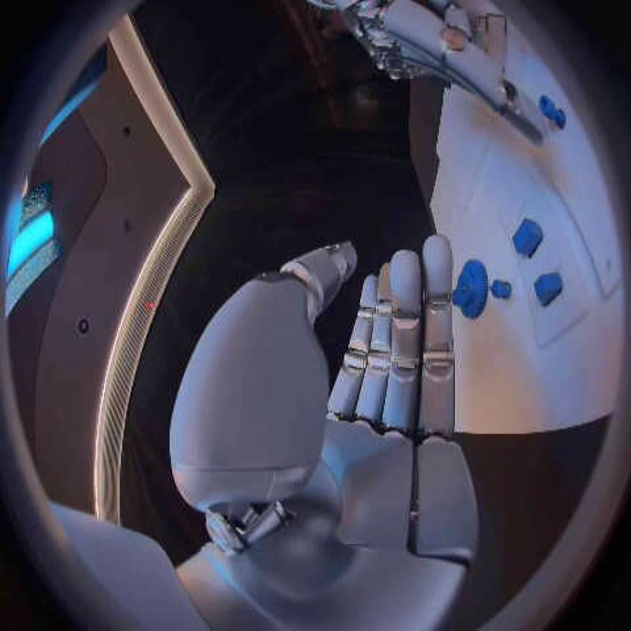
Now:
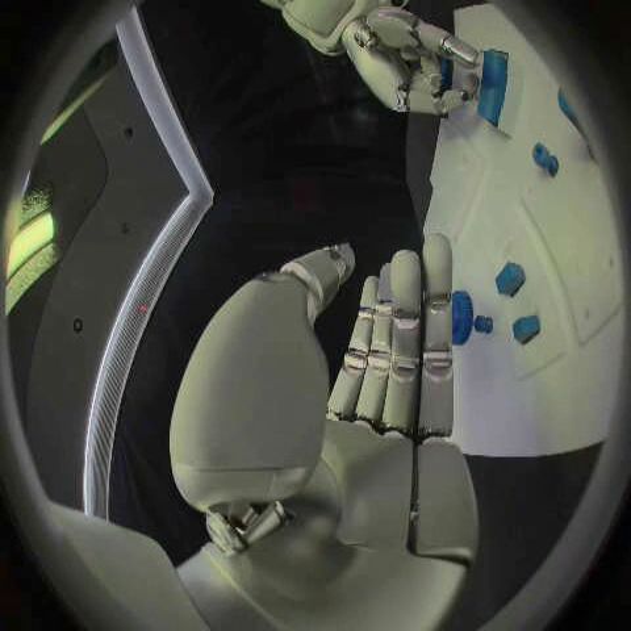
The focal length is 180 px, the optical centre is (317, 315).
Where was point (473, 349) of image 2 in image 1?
[490, 319]
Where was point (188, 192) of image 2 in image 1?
[189, 186]
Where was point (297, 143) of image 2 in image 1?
[297, 130]
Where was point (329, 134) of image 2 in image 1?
[329, 119]
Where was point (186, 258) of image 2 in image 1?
[189, 252]
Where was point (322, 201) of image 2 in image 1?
[325, 186]
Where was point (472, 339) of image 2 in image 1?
[489, 307]
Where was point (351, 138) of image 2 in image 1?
[352, 121]
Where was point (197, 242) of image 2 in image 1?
[200, 236]
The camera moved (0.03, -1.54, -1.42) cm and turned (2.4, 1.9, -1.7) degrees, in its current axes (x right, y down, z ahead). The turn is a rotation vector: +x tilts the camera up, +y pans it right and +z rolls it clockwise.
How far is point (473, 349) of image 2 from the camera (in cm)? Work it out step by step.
In image 1: (490, 319)
Lens distortion: too large to triangulate
Depth by eye ≈ 15.7 cm
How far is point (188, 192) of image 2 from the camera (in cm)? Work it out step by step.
In image 1: (189, 186)
Lens distortion: too large to triangulate
Depth by eye ≈ 113.7 cm
